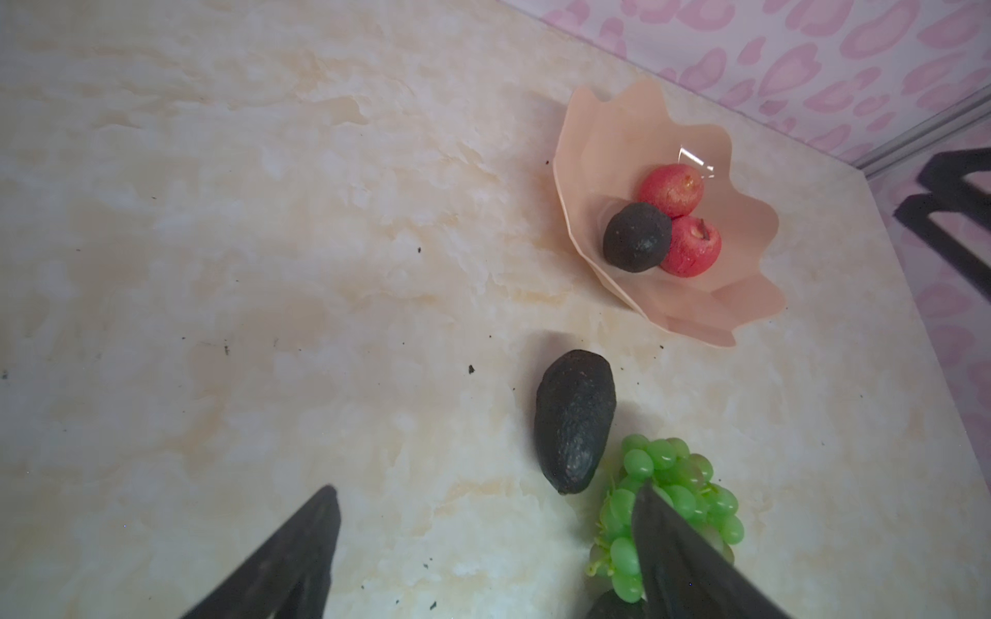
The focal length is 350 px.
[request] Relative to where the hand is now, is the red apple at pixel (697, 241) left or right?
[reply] right
